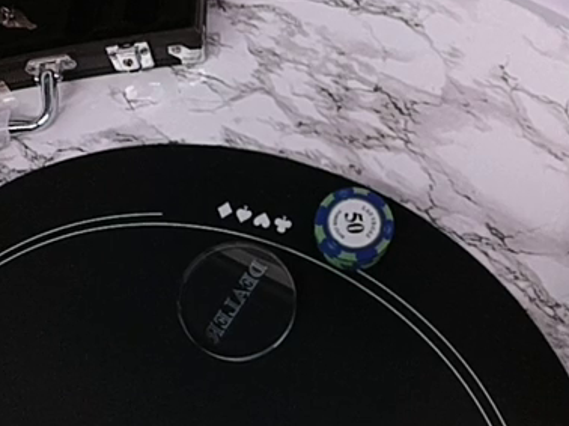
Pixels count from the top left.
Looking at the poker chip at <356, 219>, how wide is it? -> 0.040 metres
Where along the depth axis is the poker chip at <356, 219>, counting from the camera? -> 0.263 metres
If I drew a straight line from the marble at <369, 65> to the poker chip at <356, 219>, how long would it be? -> 0.119 metres
